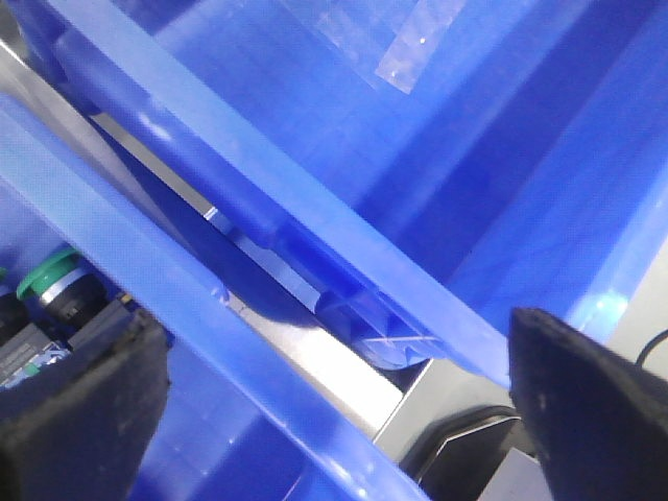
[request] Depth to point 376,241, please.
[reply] about 17.5 cm
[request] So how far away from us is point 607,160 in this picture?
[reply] about 27.0 cm
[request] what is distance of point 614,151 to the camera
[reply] about 27.2 cm
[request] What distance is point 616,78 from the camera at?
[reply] about 39.6 cm
